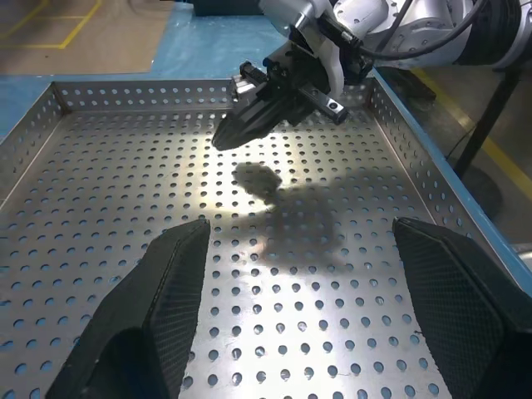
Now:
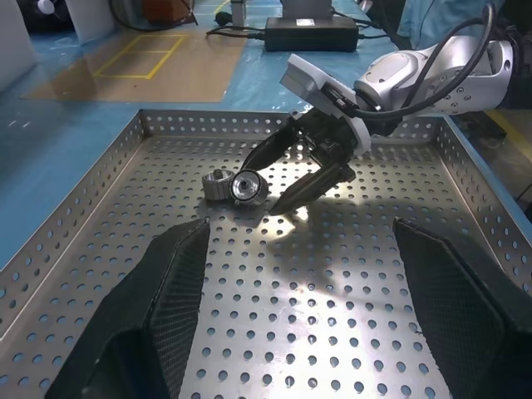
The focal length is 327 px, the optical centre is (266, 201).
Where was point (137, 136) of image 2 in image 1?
[53, 113]
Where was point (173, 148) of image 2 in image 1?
[97, 124]
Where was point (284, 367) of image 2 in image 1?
[231, 341]
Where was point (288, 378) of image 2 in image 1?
[235, 351]
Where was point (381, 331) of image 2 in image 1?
[325, 292]
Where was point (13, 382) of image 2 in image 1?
out of view
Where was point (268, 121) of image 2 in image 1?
[200, 90]
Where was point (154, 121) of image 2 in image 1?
[71, 96]
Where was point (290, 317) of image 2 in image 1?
[234, 290]
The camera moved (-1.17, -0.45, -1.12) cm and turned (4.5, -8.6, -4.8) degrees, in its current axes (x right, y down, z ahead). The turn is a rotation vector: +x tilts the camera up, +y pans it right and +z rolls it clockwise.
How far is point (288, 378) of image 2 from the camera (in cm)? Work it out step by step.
Match in image 1: (235, 351)
Lens distortion: small
Corrected for the turn = (235, 351) rotated by (-4.5, 8.6, 4.8) degrees = (270, 381)
Disparity in x = 270 - 288 = -18 px
Pixels from centre = 270 - 266 = 4 px
Depth = (focal length × move right - pixels from centre × move ahead) / disparity = (327 × (-1.17) - 4 × (-1.12)) / (-18) = (-382.59 - (-4.48)) / (-18) = -378.11 / (-18) = 21.0 cm
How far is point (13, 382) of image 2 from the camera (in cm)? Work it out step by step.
Match in image 1: out of view, so can't triangulate
Depth ≈ 21.1 cm
